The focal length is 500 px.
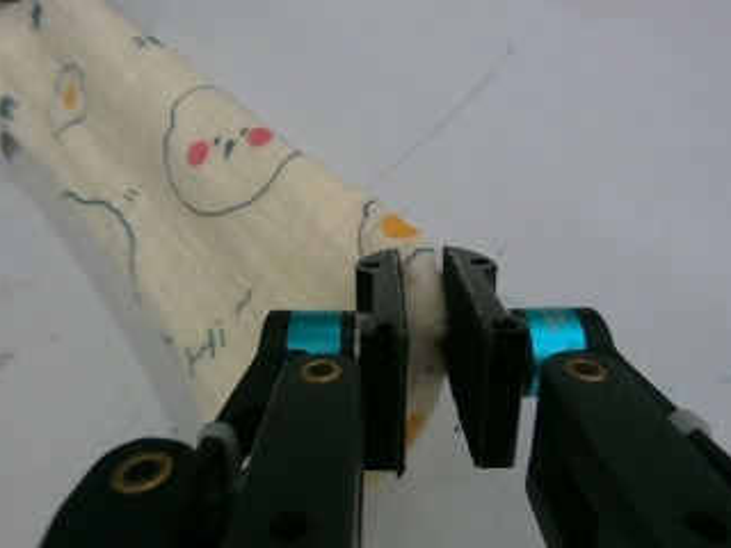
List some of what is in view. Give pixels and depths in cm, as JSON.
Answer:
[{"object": "cloth", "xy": [195, 172], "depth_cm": 17.2}]

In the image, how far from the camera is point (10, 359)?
0.600 feet

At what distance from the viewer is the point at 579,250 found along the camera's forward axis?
0.508ft

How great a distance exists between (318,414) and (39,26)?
10.93 inches

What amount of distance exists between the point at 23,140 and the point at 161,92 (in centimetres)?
8.9

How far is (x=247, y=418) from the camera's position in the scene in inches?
2.78

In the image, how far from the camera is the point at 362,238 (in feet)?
0.415

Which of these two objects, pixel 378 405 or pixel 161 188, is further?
pixel 161 188

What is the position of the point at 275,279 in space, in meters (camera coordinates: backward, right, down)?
(-0.143, -0.026, 0.002)

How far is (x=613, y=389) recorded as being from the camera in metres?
0.064

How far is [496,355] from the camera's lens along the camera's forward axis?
2.93 inches

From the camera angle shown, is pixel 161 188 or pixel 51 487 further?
pixel 161 188

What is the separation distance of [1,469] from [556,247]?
0.193m

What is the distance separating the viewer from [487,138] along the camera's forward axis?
0.607 ft

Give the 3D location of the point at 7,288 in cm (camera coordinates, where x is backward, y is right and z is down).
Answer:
(-20.1, -14.5, 0.6)

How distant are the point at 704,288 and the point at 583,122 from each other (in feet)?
0.241

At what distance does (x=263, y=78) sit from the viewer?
0.763 ft

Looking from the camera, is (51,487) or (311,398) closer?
(311,398)
